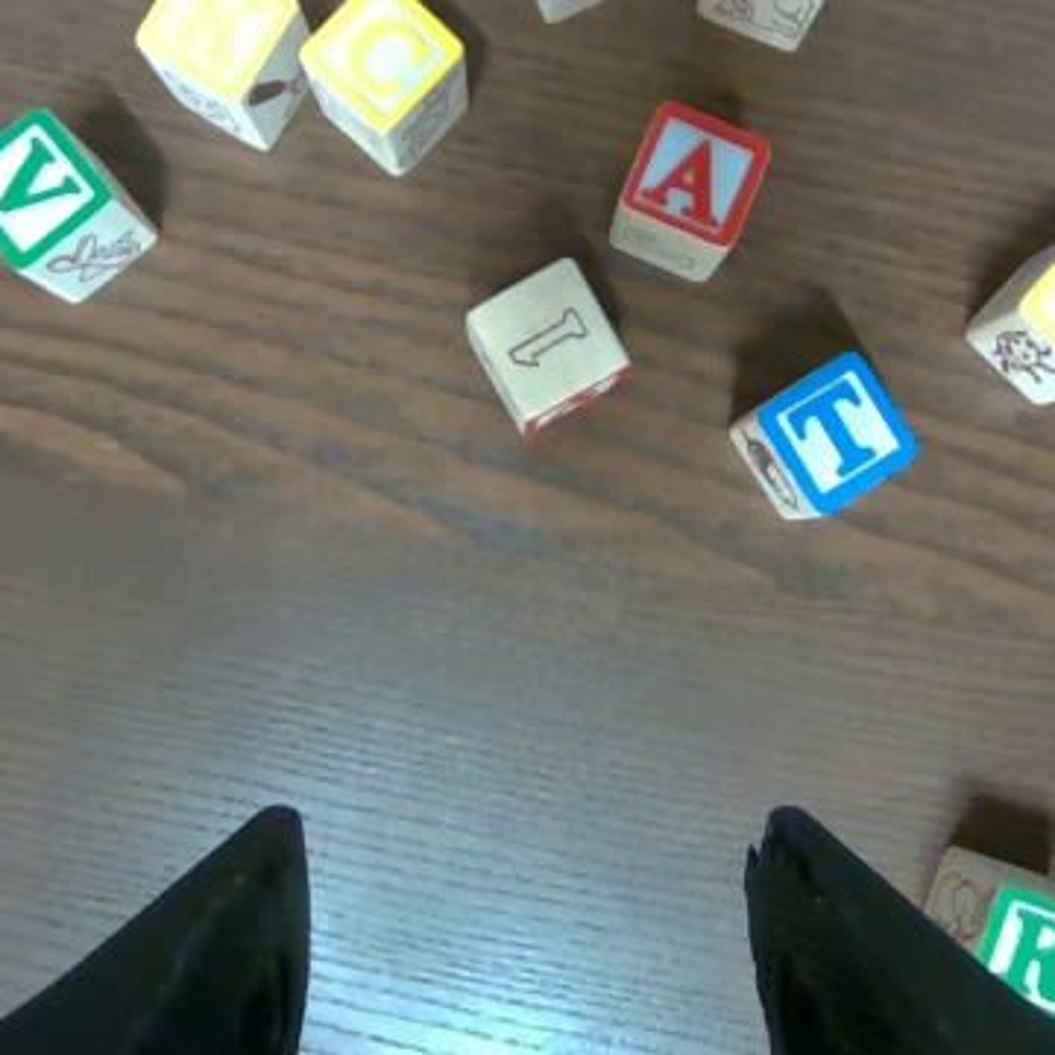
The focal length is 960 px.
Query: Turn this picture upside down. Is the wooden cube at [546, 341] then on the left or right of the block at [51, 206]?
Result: left
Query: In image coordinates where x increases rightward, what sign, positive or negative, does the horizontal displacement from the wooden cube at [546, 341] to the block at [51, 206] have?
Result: negative
